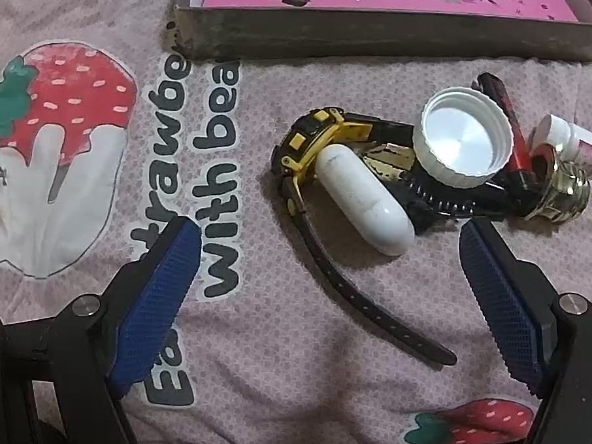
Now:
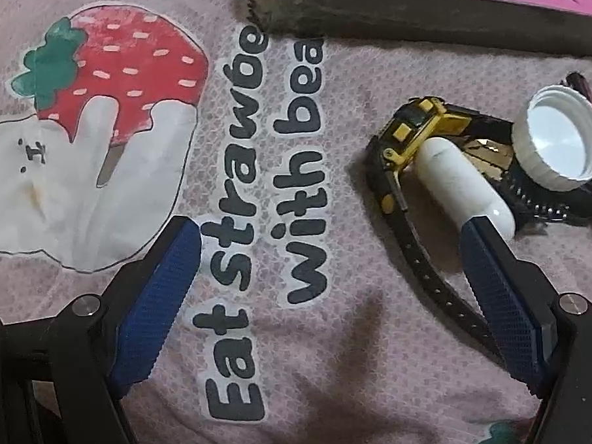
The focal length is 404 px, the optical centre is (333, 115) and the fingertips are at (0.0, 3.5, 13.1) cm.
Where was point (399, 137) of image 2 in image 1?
[295, 145]
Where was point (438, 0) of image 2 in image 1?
[347, 17]
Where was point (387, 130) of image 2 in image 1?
[285, 140]
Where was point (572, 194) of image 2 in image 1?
[479, 190]
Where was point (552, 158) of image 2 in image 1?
[449, 157]
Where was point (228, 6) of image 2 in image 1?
[157, 38]
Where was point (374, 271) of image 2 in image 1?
[282, 267]
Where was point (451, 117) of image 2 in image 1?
[351, 125]
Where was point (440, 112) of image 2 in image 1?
[338, 121]
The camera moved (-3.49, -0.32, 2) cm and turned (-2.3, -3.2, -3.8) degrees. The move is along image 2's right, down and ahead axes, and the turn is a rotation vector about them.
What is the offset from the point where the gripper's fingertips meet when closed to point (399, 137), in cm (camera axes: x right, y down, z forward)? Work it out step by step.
Same point in image 1: (295, 145)
Lens distortion: small
Corrected for the turn = (295, 145) rotated by (2.3, 3.2, 3.8) degrees = (316, 127)
Shift in x = 316 − 399 = -83 px
Pixels from centre = 316 − 333 = -17 px
Depth = (focal length × move right − pixels from centre × move ahead) ÷ shift = (404 × (-3.49) − (-17) × 2) ÷ (-83) = (-1409.96 − (-34)) ÷ (-83) = -1375.96 ÷ (-83) = 16.6 cm
Right of the camera = (x − centre x) × depth ÷ focal length = (399 − 333) × 16.6 ÷ 404 = 2.7 cm
Down from the camera = (y − centre y) × depth ÷ focal length = (137 − 115) × 16.6 ÷ 404 = 0.9 cm
Offset = (right, down, depth) − fingertips = (2.7, 0.9, 16.6) − (0.0, 3.5, 13.1) = (2.7, -2.6, 3.5) cm
Between the fingers? no
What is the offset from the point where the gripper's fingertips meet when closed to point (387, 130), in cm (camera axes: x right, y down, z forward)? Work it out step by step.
Same point in image 1: (285, 140)
Lens distortion: small
Corrected for the turn = (285, 140) rotated by (2.3, 3.2, 3.8) degrees = (307, 121)
Shift in x = 307 − 387 = -80 px
Pixels from centre = 307 − 333 = -26 px
Depth = (focal length × move right − pixels from centre × move ahead) ÷ shift = (404 × (-3.49) − (-26) × 2) ÷ (-80) = (-1409.96 − (-52)) ÷ (-80) = -1357.96 ÷ (-80) = 17.0 cm
Right of the camera = (x − centre x) × depth ÷ focal length = (387 − 333) × 17.0 ÷ 404 = 2.3 cm
Down from the camera = (y − centre y) × depth ÷ focal length = (130 − 115) × 17.0 ÷ 404 = 0.6 cm
Offset = (right, down, depth) − fingertips = (2.3, 0.6, 17.0) − (0.0, 3.5, 13.1) = (2.3, -2.9, 3.9) cm
Between the fingers? no
